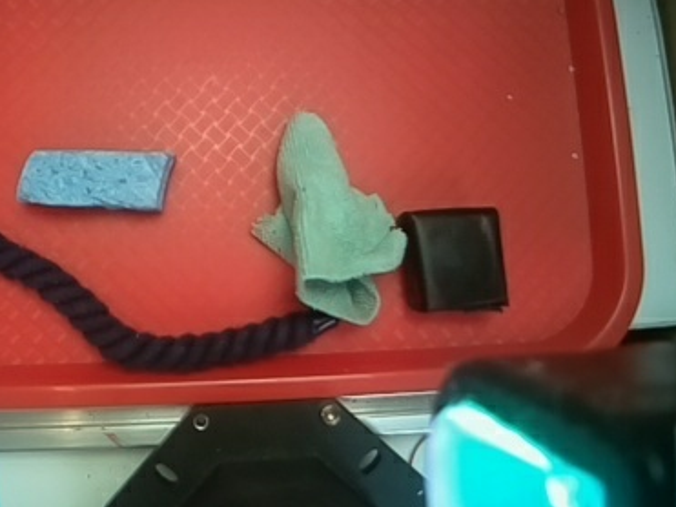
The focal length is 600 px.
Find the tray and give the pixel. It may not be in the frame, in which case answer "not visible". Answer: (212, 385)
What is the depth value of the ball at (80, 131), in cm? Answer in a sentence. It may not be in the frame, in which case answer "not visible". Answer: not visible
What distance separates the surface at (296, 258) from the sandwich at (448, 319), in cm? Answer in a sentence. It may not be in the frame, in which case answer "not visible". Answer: not visible
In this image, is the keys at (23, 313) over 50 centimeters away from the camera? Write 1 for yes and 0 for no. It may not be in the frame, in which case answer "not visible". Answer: not visible
